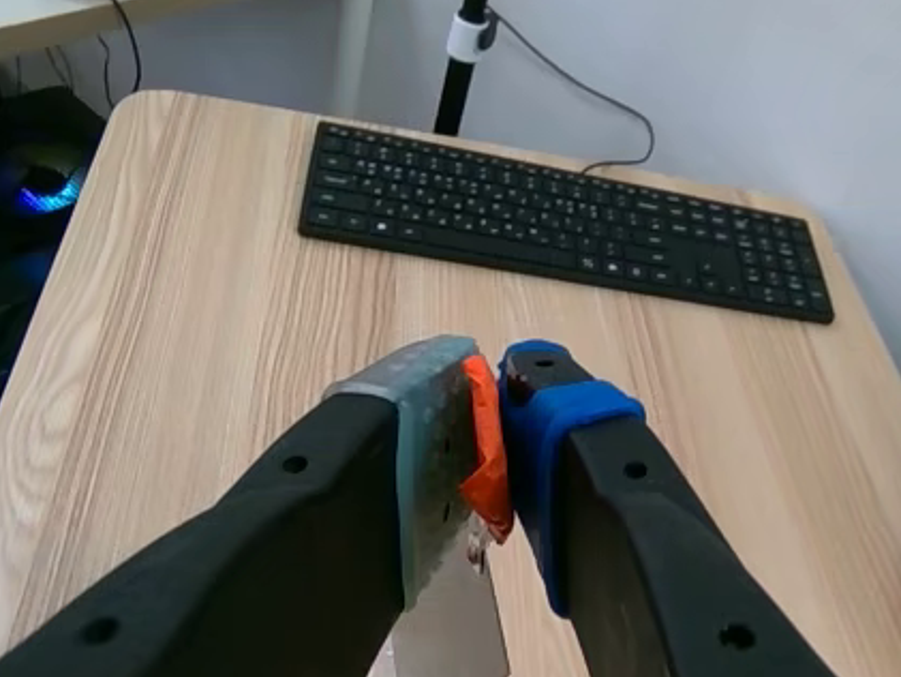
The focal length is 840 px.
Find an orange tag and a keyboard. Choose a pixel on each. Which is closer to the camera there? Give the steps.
Orange tag: pixel (484, 489), depth ≈ 11.7 cm
Keyboard: pixel (390, 193), depth ≈ 60.0 cm
Comparison: 11.7 < 60.0
Closer to the camera: orange tag
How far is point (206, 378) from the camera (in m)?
0.472
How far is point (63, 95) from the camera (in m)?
0.959
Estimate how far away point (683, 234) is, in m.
0.670
